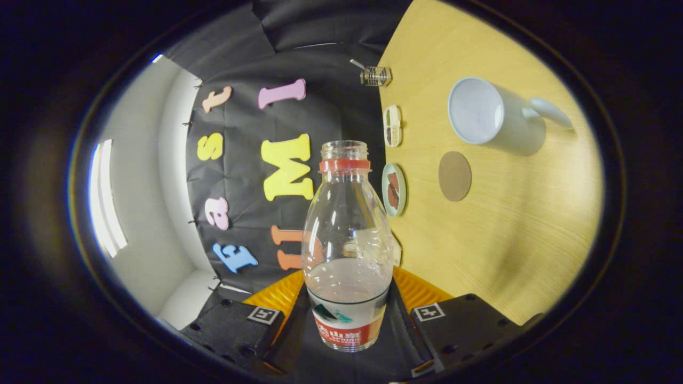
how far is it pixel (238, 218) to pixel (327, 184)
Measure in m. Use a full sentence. In the real scene, pixel (238, 218) and pixel (327, 184) are separated by 1.076 meters, point to point.
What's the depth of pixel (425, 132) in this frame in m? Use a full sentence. Pixel (425, 132) has a depth from the camera of 0.430 meters.
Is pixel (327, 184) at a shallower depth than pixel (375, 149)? Yep
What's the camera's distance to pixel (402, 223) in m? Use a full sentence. The camera is separated from pixel (402, 223) by 0.707 meters.
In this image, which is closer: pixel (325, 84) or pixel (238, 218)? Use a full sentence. Between pixel (325, 84) and pixel (238, 218), the one that comes first in depth is pixel (325, 84).
